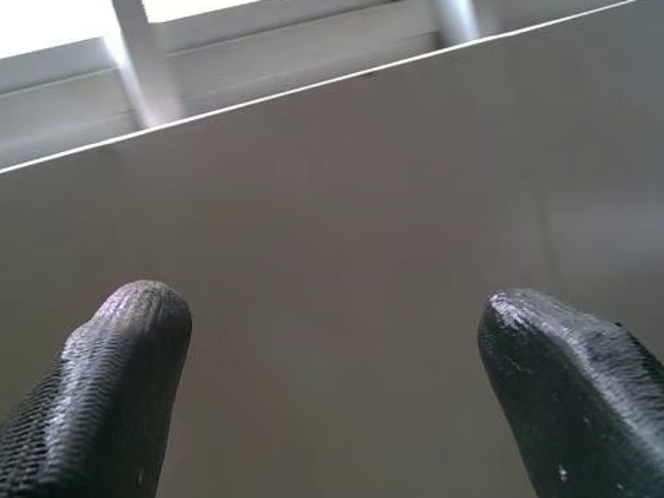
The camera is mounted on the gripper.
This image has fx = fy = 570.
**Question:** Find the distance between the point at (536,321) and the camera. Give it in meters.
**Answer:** about 0.084 meters

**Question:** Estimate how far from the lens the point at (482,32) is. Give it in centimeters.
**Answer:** about 34.4 centimeters

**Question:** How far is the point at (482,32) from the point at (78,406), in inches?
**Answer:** about 13.4 inches

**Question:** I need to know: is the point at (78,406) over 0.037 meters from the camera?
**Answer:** yes

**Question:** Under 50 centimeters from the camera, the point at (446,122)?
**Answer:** yes

